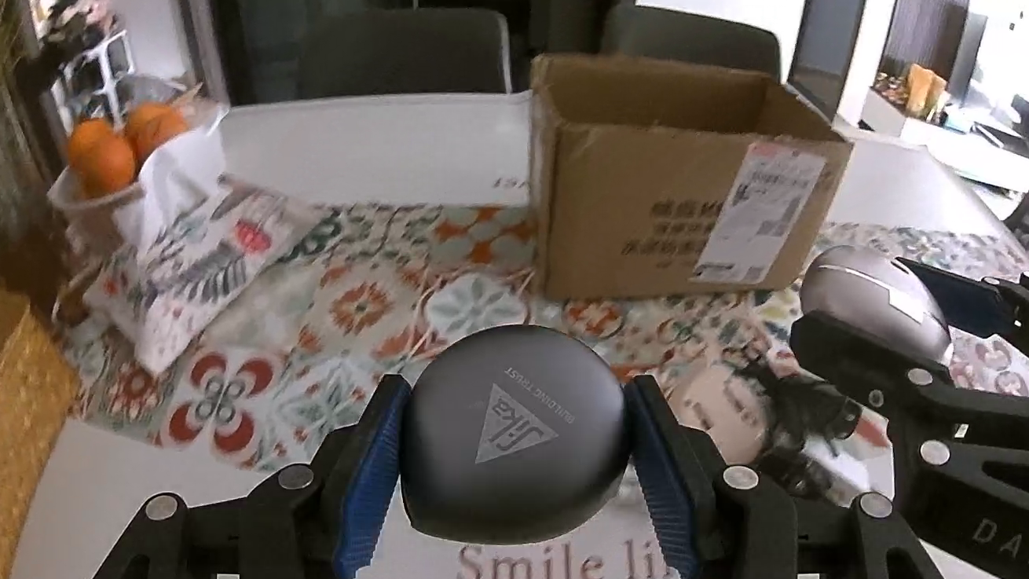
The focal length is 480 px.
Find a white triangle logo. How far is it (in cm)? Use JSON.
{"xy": [511, 430], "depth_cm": 10.1}
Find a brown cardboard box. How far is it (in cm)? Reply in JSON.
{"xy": [642, 149], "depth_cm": 29.2}
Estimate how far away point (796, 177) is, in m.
0.306
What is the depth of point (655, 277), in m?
0.367
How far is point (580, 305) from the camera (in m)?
0.383
